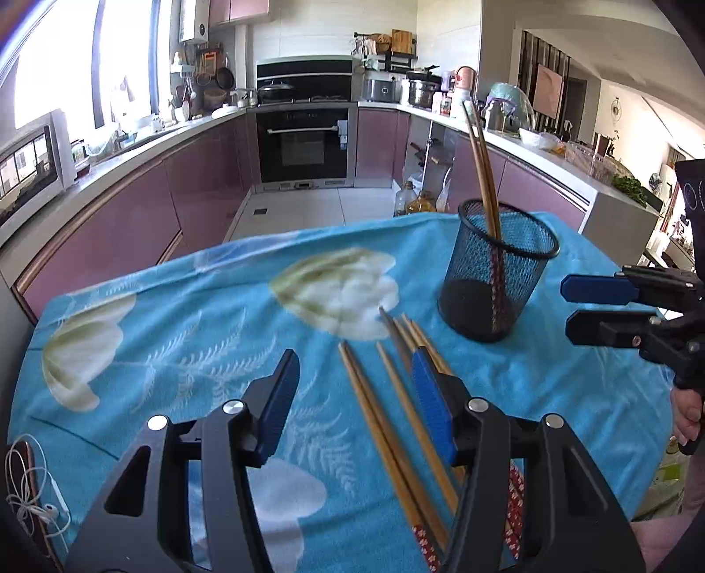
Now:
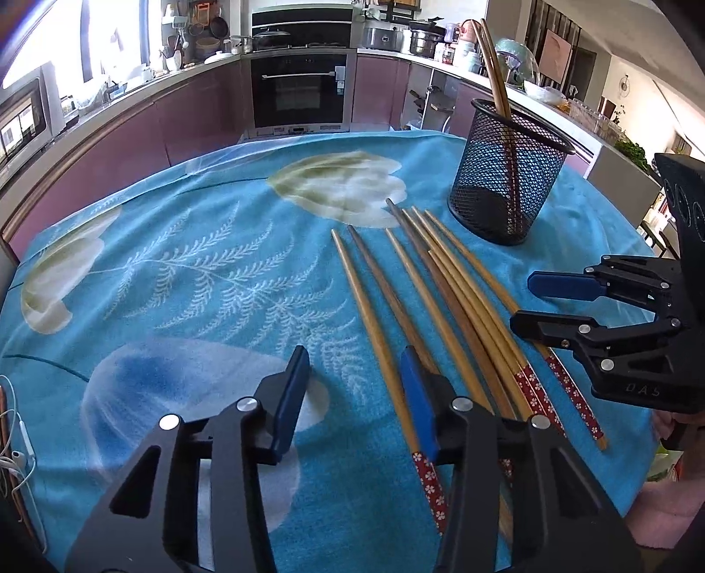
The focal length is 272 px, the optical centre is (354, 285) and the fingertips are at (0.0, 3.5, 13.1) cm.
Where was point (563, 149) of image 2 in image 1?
[547, 256]
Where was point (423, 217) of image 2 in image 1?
[411, 326]
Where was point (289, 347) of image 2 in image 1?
[294, 453]
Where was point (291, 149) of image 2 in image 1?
[291, 248]
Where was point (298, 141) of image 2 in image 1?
[298, 238]
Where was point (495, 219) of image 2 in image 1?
[479, 324]
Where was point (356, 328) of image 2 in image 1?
[348, 437]
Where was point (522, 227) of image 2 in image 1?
[506, 324]
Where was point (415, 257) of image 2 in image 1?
[401, 369]
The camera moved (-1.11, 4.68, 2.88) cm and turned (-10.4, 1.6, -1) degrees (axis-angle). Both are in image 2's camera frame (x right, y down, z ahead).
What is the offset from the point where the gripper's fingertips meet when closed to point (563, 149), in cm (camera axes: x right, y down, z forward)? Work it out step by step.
Same point in image 1: (547, 256)
Lens distortion: too large to triangulate
Depth ≈ 12.6 cm
Right of the camera ≈ 14.2 cm
Down from the camera ≈ -9.3 cm
Offset = (right, down, depth) - fingertips = (14.2, -9.3, 12.6) - (0.0, 3.5, 13.1) = (14.2, -12.8, -0.5) cm
If I closed now, would that point be between the fingertips? no
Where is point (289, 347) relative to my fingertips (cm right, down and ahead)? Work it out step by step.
Same point in image 1: (294, 453)
Lens distortion: too large to triangulate
Depth ≈ 13.3 cm
Right of the camera ≈ -3.3 cm
Down from the camera ≈ 3.2 cm
Offset = (right, down, depth) - fingertips = (-3.3, 3.2, 13.3) - (0.0, 3.5, 13.1) = (-3.3, -0.3, 0.2) cm
If I closed now, would that point be between the fingertips? maybe
